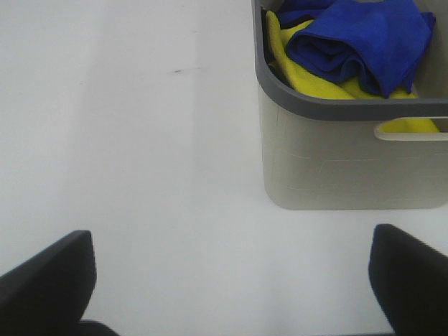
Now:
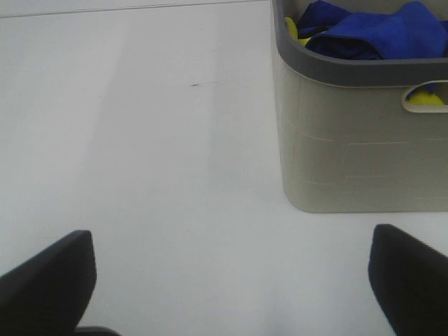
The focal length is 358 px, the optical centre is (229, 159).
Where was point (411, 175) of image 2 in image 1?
[382, 183]
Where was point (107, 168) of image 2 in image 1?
[92, 163]
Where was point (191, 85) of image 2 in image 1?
[174, 72]
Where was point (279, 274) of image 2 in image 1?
[259, 269]
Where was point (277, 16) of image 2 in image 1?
[257, 42]
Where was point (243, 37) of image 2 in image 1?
[226, 17]
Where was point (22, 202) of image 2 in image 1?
[10, 199]
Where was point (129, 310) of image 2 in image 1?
[120, 305]
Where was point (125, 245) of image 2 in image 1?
[114, 242]
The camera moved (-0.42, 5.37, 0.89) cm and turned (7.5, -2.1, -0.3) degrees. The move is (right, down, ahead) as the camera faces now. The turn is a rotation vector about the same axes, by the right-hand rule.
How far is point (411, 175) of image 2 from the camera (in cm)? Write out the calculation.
Match in image 1: (382, 183)
Lens distortion: small
With the camera's turn undone = (382, 183) rotated by (-7.5, 2.1, 0.3) degrees = (400, 232)
Parallax in y = 232 - 175 = 57 px
Pixels from centre = 232 - 159 = 73 px
Depth = (focal length · move down - pixels from centre · move ahead) / parallax = (358 · 5.37 - 73 · 0.89) / 57 = (1922.46 - 64.97) / 57 = 1857.49 / 57 = 32.6 cm
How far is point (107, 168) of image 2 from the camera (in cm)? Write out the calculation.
Match in image 1: (92, 163)
Lens distortion: small
With the camera's turn undone = (92, 163) rotated by (-7.5, 2.1, 0.3) degrees = (105, 209)
Parallax in y = 209 - 168 = 41 px
Pixels from centre = 209 - 159 = 50 px
Depth = (focal length · move down - pixels from centre · move ahead) / parallax = (358 · 5.37 - 50 · 0.89) / 41 = (1922.46 - 44.5) / 41 = 1877.96 / 41 = 45.8 cm
